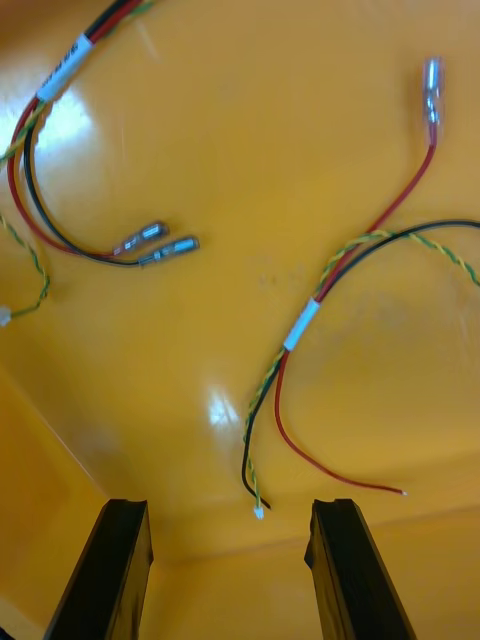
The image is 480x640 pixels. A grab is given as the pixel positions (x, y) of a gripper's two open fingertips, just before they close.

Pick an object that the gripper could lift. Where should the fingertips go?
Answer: [[123, 198], [167, 287]]

